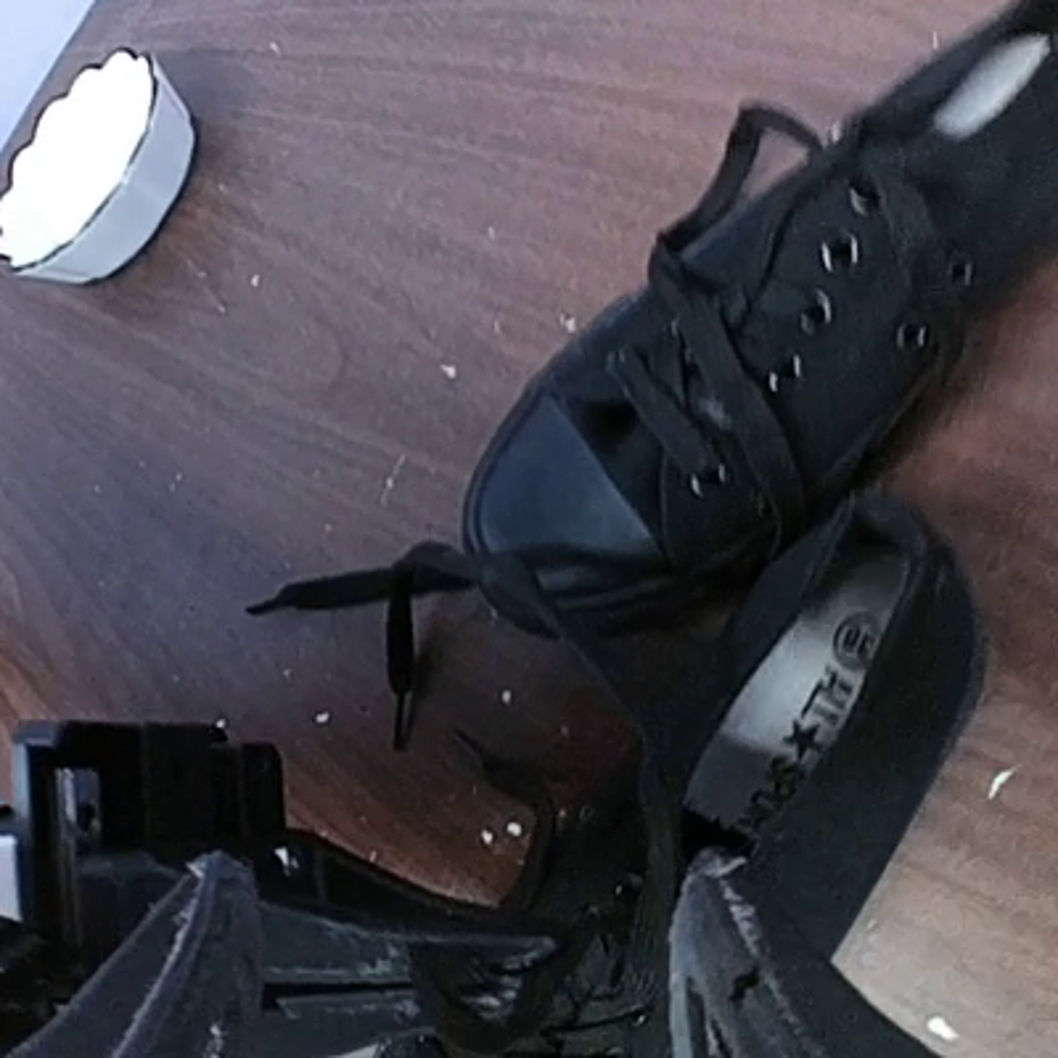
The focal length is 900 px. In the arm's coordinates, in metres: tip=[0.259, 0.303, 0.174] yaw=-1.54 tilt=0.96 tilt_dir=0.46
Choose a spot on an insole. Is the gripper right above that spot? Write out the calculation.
Insole: pixel (1006, 67)
Going straight down, the gripper lands at: (765, 824)
Error right in the image ≈ 0.109 m
Error up in the image ≈ 0.176 m
Image right, in the arm's axes = (cos(yaw), sin(yaw)) = (cos(-1.54), sin(-1.54)) = (0.031, -1.000)
Image up, in the arm's axes = (-sin(yaw), cos(yaw)) = (1.000, 0.031)
Move = error right * image right + error up * image up = 0.109 * (0.031, -1.000) + 0.176 * (1.000, 0.031) = (0.179, -0.104) m
Target = tip + move = (0.259, 0.303) + (0.179, -0.104) = (0.438, 0.199) m
Distance to move = sqrt(0.179^2 + (-0.104)^2) = 0.207 m
Lined up (within 0.02 m)? 0.207 >= 0.02, so no
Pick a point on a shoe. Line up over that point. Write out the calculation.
Shoe: pixel (731, 395)
Going straight down, the gripper lands at: (765, 824)
Error right in the image ≈ 0.014 m (as if seen from straight overhead; perspective puts the point's pixel left of the landing spot)
Error up in the image ≈ 0.104 m
Image right, in the arm's axes = (cos(yaw), sin(yaw)) = (cos(-1.54), sin(-1.54)) = (0.031, -1.000)
Image up, in the arm's axes = (-sin(yaw), cos(yaw)) = (1.000, 0.031)
Move = error right * image right + error up * image up = 0.014 * (0.031, -1.000) + 0.104 * (1.000, 0.031) = (0.104, -0.011) m
Target = tip + move = (0.259, 0.303) + (0.104, -0.011) = (0.363, 0.292) m
Distance to move = sqrt(0.104^2 + (-0.011)^2) = 0.105 m
Lined up before the move (within 0.02 m)? 0.105 >= 0.02, so no
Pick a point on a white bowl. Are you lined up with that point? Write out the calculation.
White bowl: pixel (101, 170)
Going straight down, the gripper lands at: (765, 824)
Error right in the image ≈ -0.275 m
Error up in the image ≈ 0.310 m
Image right, in the arm's axes = (cos(yaw), sin(yaw)) = (cos(-1.54), sin(-1.54)) = (0.031, -1.000)
Image up, in the arm's axes = (-sin(yaw), cos(yaw)) = (1.000, 0.031)
Move = error right * image right + error up * image up = -0.275 * (0.031, -1.000) + 0.310 * (1.000, 0.031) = (0.301, 0.285) m
Target = tip + move = (0.259, 0.303) + (0.301, 0.285) = (0.560, 0.588) m
Distance to move = sqrt(0.301^2 + 0.285^2) = 0.415 m
Lined up (within 0.02 m)? 0.415 >= 0.02, so no
